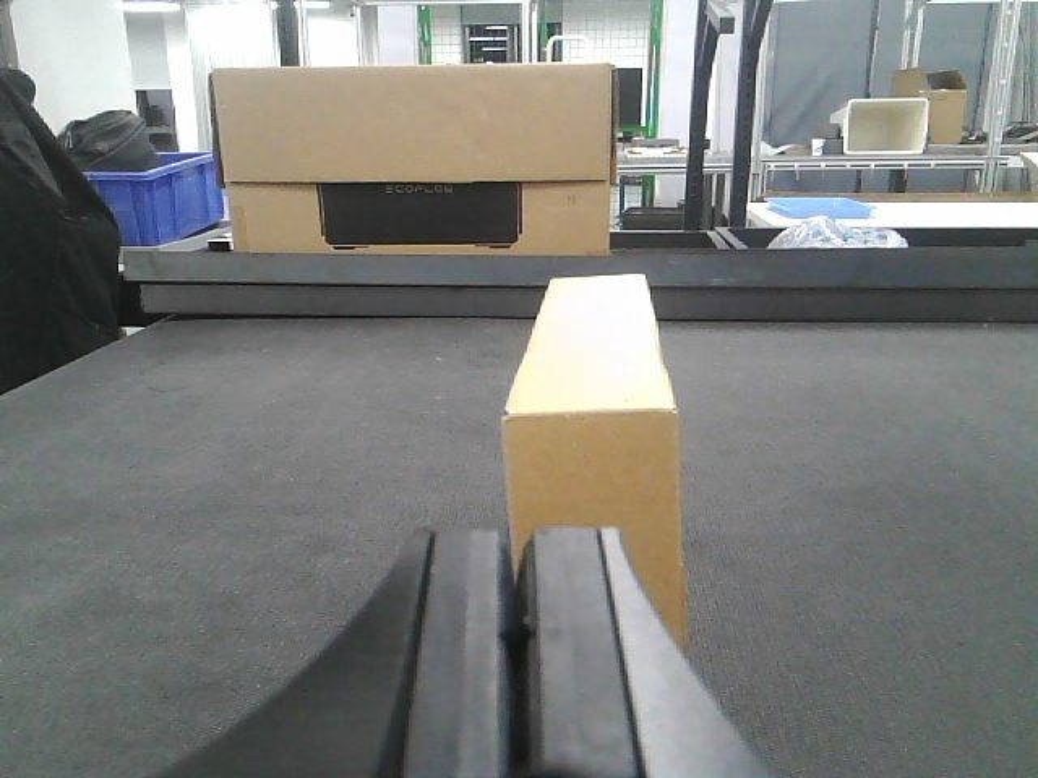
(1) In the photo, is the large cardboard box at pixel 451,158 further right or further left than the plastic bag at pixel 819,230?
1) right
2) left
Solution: 2
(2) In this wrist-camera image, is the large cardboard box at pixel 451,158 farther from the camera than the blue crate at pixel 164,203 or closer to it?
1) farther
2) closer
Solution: 2
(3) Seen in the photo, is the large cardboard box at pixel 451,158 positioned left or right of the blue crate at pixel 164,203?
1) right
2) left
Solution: 1
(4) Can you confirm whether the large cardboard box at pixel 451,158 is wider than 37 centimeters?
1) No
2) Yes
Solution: 1
